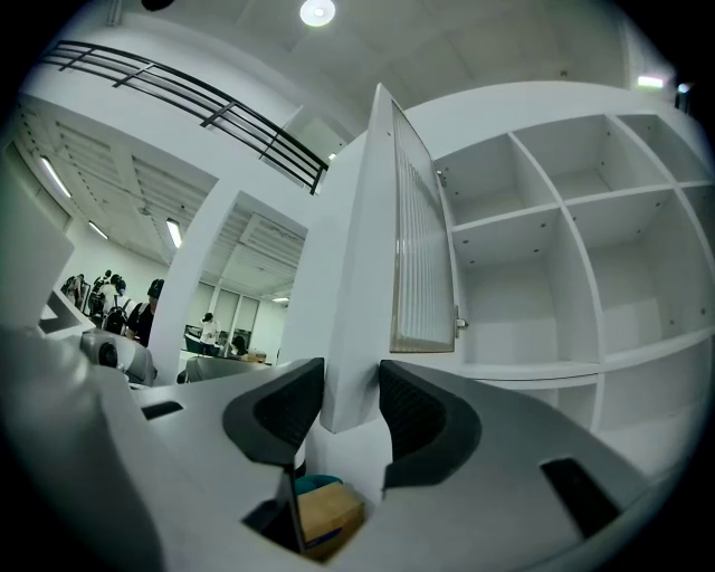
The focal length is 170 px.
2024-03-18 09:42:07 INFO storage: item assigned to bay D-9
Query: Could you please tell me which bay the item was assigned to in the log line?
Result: Bay D-9
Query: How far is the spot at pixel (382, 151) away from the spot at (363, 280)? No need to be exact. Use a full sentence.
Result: The 3D distance between the spot at pixel (382, 151) and the spot at (363, 280) comes to 15cm.
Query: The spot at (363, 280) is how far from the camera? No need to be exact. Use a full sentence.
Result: The range from the camera to the spot at (363, 280) is 11cm.
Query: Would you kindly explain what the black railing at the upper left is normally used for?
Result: It is normally used to keep people from falling off a raised level.
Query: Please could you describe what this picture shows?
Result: A wide-angle view from a gripper shows its black-tipped fingers at an open white cabinet door, with empty white shelves to the right and people in a bright room to the left.
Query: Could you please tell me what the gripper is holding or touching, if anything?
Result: The gripper's two black fingers appear to be closed around the edge of a white cabinet door with a ribbed, see-through panel.
